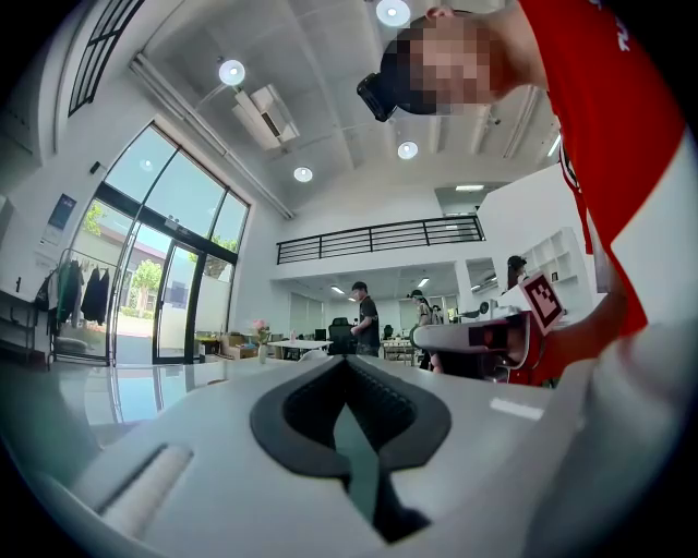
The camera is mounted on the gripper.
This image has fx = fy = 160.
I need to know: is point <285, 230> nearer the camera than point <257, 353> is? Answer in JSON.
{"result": false}

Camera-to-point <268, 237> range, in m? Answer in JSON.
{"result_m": 4.86}

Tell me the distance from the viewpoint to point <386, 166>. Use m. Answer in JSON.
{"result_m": 4.90}

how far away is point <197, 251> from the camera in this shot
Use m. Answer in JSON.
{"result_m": 2.88}

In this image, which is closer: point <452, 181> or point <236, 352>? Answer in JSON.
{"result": "point <236, 352>"}

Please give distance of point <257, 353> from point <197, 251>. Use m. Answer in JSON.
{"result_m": 2.59}

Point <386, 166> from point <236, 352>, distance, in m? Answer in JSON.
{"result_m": 6.71}

